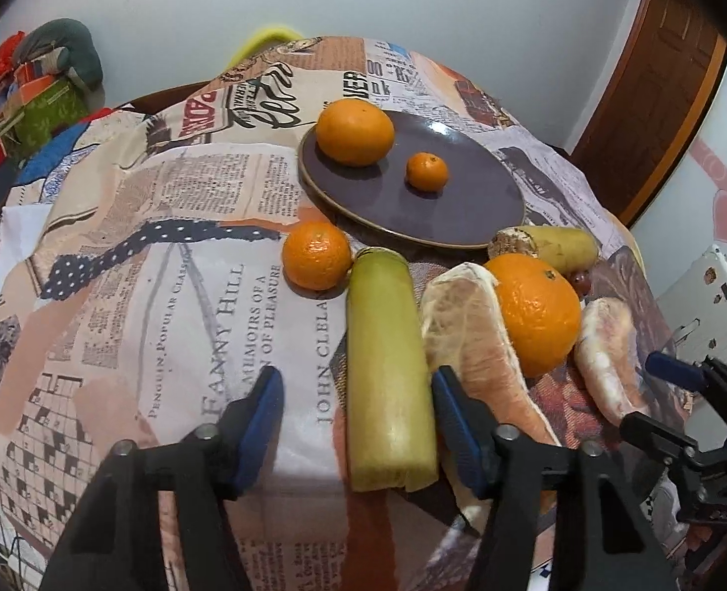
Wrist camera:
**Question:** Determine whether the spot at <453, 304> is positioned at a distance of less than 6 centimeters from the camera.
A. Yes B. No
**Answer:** B

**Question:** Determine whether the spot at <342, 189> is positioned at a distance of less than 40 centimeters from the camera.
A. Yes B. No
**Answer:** A

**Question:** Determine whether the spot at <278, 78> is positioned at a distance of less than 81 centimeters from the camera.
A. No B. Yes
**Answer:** B

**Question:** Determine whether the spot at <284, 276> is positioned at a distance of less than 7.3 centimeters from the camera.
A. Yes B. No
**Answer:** B

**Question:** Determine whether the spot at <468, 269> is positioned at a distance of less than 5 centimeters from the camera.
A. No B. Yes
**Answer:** A

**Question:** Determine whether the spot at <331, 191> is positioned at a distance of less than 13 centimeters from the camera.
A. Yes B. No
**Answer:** B

